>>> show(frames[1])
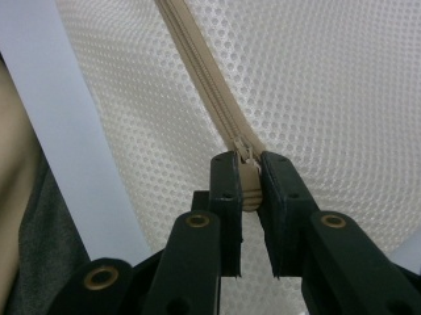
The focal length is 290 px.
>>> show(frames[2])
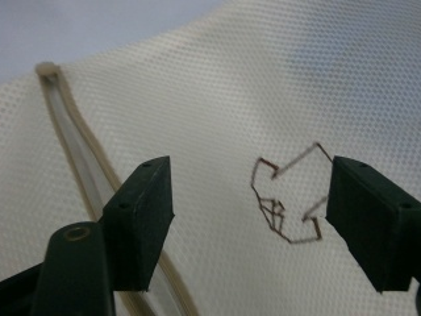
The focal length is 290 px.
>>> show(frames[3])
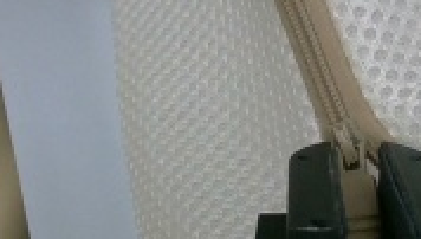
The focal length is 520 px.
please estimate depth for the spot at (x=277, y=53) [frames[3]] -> 11.9 cm
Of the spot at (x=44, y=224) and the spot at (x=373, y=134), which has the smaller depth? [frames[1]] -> The spot at (x=373, y=134)
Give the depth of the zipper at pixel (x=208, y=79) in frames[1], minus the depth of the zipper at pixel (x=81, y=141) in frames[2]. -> -6.6 cm
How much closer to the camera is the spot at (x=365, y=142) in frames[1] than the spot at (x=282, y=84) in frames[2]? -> 7.6 cm
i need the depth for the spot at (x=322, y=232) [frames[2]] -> 17.3 cm
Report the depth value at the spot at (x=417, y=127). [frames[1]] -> 12.6 cm
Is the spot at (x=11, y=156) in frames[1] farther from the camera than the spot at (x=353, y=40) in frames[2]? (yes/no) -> Yes
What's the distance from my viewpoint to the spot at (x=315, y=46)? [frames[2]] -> 18.9 cm
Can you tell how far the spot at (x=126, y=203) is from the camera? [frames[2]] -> 7.1 cm
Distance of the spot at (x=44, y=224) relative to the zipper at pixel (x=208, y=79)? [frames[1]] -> 17.5 cm
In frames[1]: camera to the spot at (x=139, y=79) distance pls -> 12.7 cm
